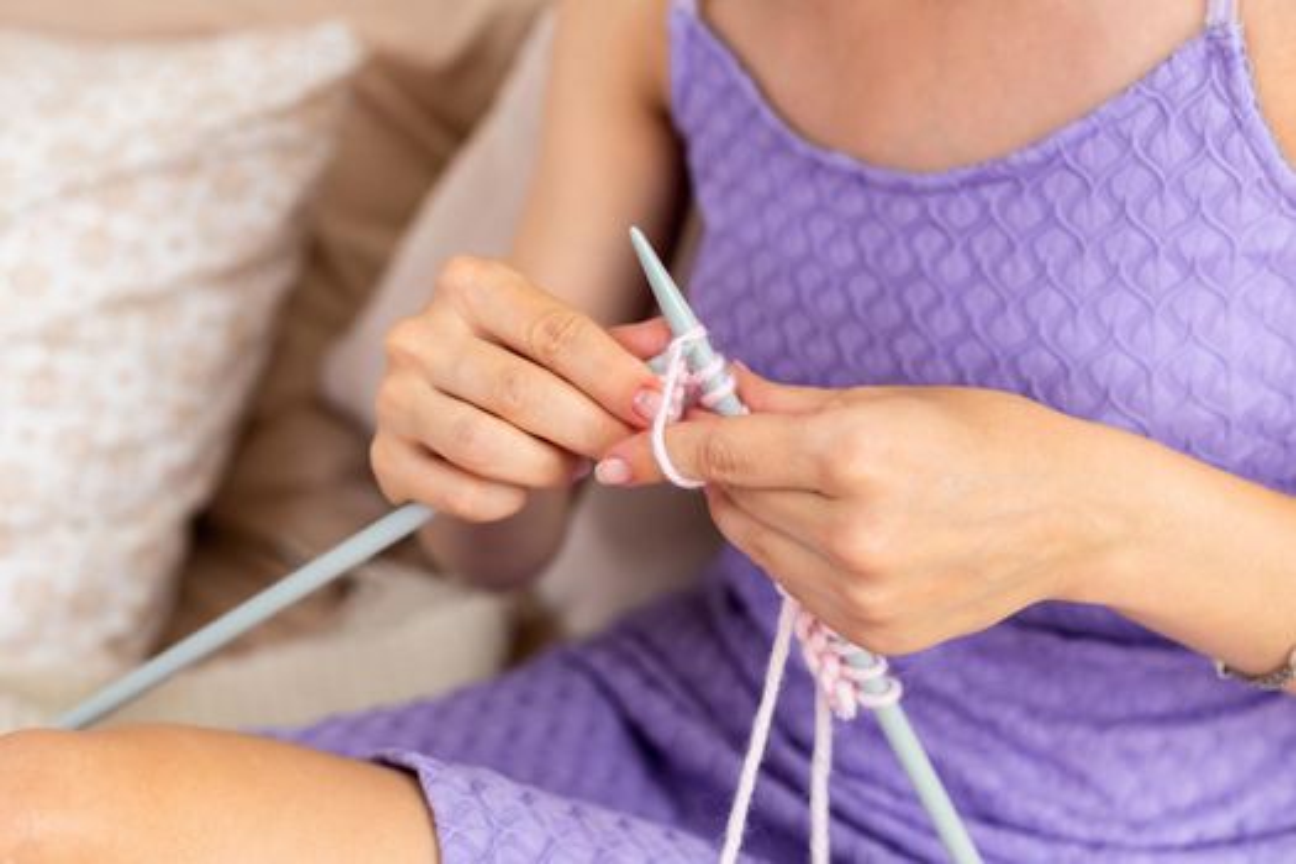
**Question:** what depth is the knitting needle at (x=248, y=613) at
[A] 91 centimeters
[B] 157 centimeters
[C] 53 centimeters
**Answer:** [A]

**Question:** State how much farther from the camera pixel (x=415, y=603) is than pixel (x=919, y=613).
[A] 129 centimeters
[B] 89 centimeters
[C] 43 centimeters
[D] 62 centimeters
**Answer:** [C]

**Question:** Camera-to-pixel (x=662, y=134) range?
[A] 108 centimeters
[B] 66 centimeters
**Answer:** [A]

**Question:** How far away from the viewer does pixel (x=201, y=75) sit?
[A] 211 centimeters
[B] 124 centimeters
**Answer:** [B]

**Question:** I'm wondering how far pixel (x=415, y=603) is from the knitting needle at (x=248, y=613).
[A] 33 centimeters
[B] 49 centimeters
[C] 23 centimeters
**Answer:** [A]

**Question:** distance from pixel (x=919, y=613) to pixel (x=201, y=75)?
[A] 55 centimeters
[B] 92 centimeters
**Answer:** [A]

